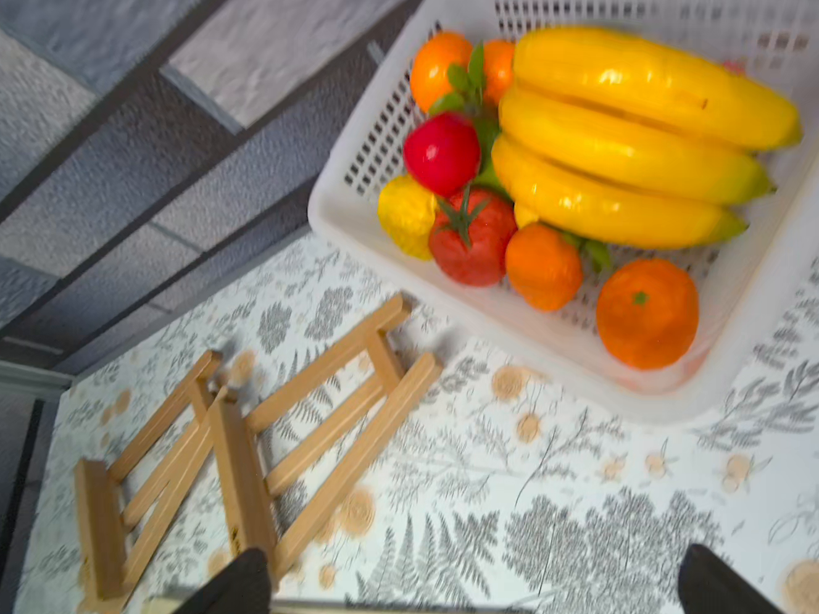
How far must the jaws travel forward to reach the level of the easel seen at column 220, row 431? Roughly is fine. 11 in
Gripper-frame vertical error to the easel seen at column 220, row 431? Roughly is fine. 7 in down
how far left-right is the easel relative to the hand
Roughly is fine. 10 in left
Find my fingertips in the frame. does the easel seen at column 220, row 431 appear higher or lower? higher
